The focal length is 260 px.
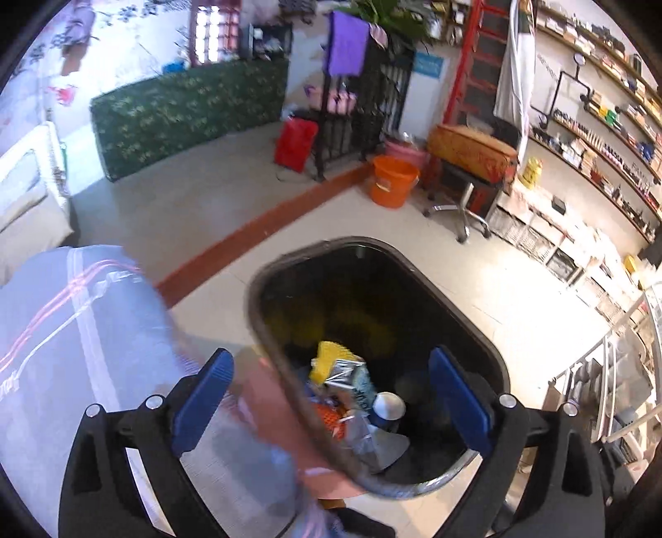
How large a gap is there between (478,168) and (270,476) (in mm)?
1453

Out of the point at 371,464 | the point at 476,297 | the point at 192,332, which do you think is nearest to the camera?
the point at 371,464

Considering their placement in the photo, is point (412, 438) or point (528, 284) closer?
point (412, 438)

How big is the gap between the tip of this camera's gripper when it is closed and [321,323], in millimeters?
298

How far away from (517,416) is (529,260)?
191.5 centimetres

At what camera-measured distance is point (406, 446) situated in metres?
0.351

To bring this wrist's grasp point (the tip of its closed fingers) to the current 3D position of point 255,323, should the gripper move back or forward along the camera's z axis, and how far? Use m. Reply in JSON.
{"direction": "forward", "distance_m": 0.106}

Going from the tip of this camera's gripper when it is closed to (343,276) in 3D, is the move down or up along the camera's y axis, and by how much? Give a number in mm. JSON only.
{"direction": "up", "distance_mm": 38}

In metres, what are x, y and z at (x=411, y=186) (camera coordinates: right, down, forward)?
(0.474, -0.563, 1.419)

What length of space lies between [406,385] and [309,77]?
2667 millimetres

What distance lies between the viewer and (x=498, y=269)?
1281mm

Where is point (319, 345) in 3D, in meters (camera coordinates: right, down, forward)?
(-0.027, 0.132, 0.491)

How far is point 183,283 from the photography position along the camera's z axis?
0.889m

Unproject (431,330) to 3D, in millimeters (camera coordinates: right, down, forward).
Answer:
(131, 69, 315)

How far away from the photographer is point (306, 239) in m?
1.239

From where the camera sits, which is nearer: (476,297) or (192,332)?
(192,332)

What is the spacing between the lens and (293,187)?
1318mm

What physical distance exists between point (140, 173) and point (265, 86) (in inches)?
56.10

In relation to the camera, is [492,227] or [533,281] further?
[492,227]

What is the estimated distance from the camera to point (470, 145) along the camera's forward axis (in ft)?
3.491

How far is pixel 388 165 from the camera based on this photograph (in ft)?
4.963

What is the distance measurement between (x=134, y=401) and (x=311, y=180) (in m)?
1.419

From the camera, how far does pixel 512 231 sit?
1433 mm

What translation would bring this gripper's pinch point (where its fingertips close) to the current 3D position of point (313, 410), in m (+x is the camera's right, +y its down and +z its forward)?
(-0.016, 0.071, 0.055)

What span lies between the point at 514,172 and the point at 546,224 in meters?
0.445

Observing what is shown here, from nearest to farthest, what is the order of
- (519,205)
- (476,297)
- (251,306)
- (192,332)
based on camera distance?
(251,306) < (192,332) < (476,297) < (519,205)

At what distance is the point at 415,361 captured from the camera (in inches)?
14.31
